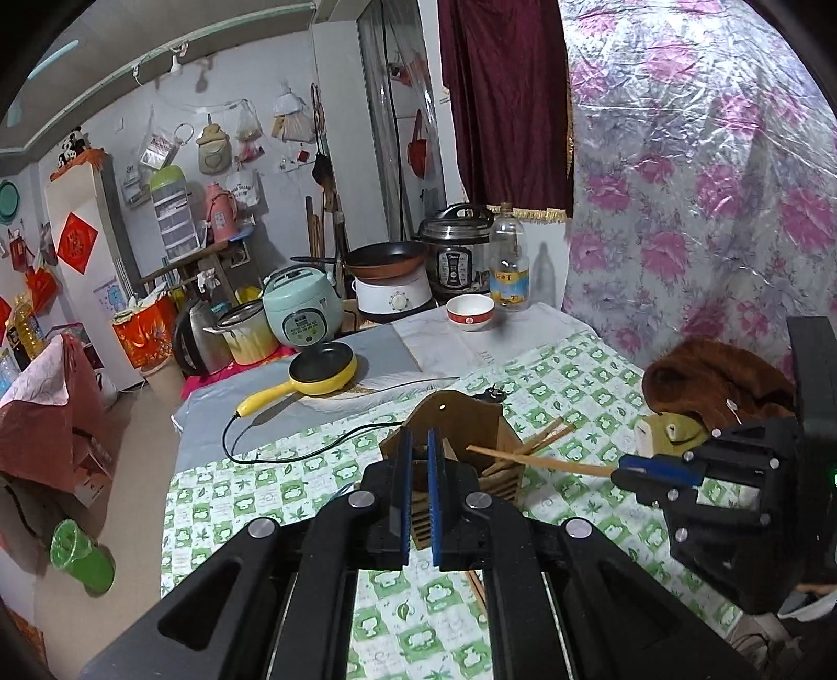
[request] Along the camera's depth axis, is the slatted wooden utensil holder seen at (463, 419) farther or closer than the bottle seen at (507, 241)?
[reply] closer
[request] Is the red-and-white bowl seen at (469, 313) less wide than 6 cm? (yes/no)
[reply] No
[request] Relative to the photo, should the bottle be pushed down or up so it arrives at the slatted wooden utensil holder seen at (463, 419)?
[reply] down
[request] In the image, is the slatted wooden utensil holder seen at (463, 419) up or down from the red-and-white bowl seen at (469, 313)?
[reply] down
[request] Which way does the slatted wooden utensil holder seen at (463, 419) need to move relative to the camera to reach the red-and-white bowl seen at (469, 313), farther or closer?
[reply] farther
